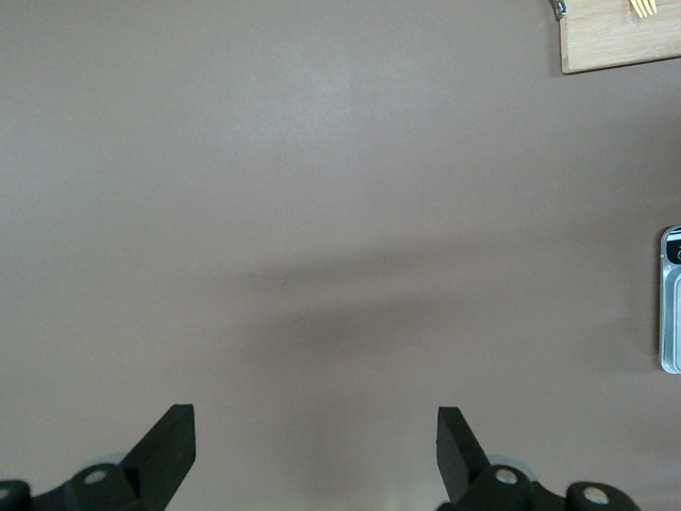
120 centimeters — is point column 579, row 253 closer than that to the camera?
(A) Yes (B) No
(A)
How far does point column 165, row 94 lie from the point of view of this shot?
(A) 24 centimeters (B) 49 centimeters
(B)
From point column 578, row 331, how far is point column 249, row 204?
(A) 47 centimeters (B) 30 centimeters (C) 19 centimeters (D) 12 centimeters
(A)
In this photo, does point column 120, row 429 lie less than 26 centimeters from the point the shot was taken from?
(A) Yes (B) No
(B)
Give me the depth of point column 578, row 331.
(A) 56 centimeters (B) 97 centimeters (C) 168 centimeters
(A)
